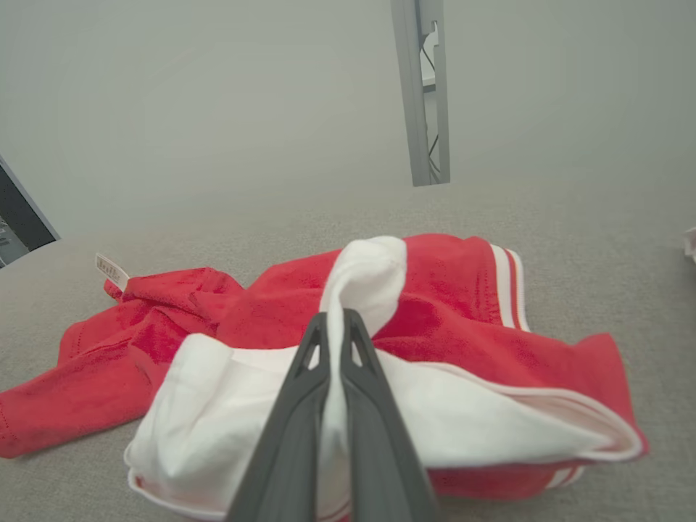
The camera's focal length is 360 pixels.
camera depth of the point at 598,292: 207 mm
the point at 304,138 depth (from camera): 693 mm
viewer distance to the point at 186,48: 641 mm
